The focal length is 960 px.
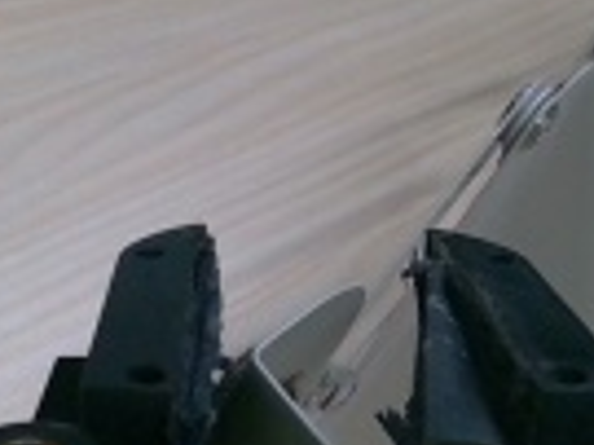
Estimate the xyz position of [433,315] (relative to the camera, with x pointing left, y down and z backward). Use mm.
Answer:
(-14, 9, -97)

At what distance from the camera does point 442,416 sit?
0.08 metres

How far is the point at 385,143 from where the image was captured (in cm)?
38.5

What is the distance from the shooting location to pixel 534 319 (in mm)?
87

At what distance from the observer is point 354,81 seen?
1.326 ft

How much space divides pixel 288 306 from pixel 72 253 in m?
0.07

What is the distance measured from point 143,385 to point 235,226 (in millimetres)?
256

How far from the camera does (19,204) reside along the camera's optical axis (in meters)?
0.31

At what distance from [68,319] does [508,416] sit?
8.74 inches

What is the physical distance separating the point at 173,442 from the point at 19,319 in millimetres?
216

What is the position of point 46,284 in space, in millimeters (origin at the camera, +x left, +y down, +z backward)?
(77, 19, -289)

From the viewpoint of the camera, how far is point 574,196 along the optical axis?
171 mm

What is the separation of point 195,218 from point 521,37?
0.716ft

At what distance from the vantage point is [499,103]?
0.43 m

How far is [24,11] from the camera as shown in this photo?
366 millimetres

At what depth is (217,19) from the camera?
40.1 centimetres

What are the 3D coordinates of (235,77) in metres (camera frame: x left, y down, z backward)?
(0.025, -0.057, -0.381)
